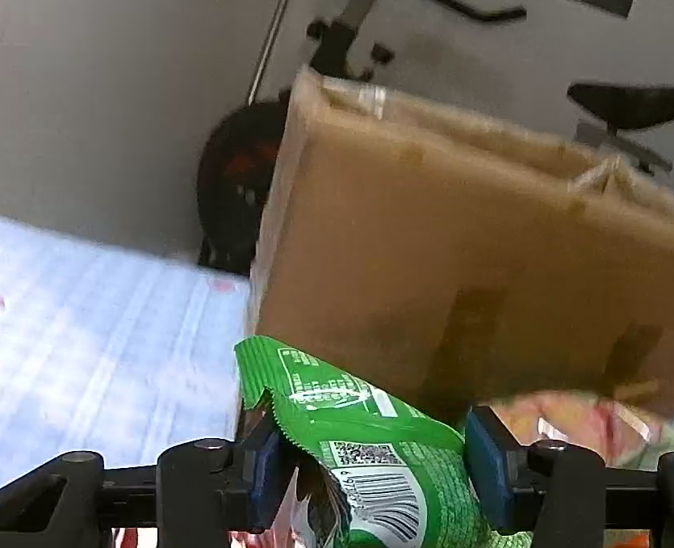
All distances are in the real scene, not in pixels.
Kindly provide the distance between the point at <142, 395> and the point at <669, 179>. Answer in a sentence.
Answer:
It's about 123.3cm.
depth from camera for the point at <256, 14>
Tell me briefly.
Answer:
Looks like 156.2cm.
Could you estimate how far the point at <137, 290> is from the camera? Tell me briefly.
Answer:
52.1cm from the camera.
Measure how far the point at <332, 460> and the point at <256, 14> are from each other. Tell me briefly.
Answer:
About 163.9cm apart.
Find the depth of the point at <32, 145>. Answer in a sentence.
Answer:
The depth is 114.9cm.
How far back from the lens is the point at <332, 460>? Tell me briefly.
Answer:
Approximately 12.1cm.
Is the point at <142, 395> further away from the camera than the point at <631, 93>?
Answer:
No
